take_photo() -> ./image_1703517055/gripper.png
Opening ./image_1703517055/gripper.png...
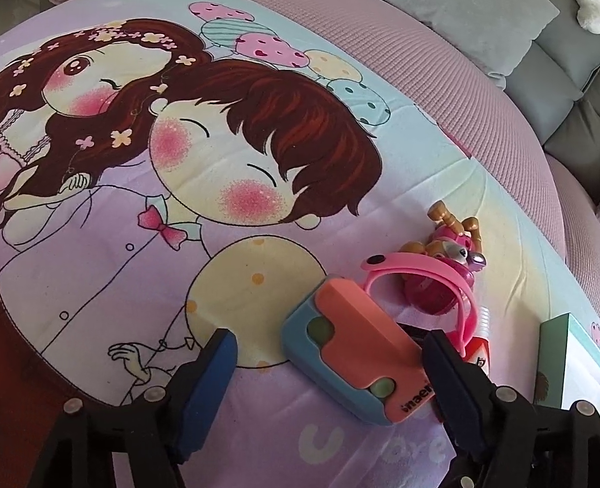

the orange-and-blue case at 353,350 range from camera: 0.11 meters
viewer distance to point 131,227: 0.12 meters
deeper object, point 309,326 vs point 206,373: point 309,326
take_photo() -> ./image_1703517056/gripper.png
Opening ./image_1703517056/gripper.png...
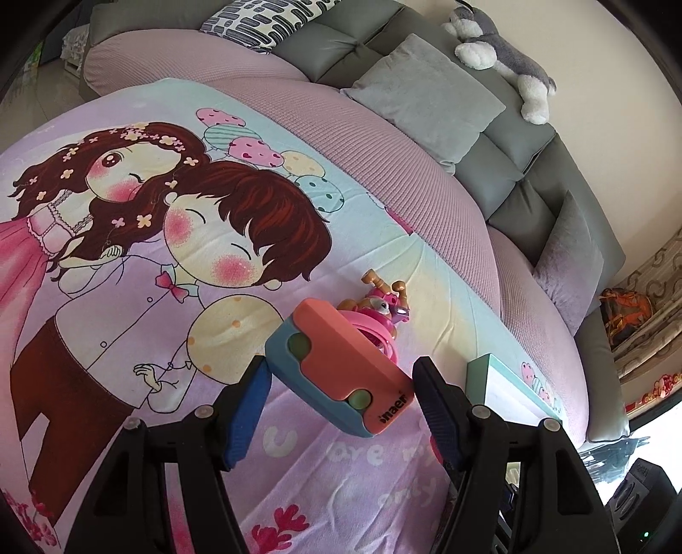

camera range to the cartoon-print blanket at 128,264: 0.13 meters
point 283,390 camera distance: 0.15 meters
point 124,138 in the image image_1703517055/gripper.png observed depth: 0.14 meters
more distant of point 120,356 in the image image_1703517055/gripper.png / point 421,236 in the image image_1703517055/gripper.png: point 421,236 in the image image_1703517055/gripper.png
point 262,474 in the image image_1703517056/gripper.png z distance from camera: 0.12 meters
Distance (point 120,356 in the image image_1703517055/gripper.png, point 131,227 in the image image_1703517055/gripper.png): 0.06 meters
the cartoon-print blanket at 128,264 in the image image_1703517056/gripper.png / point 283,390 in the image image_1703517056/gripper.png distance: 0.13 meters
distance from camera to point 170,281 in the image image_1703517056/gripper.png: 0.15 meters
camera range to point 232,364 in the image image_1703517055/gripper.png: 0.11 meters
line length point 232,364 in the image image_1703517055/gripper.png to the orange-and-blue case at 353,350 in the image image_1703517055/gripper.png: 0.05 meters
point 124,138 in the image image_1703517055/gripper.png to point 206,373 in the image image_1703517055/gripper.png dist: 0.13 meters
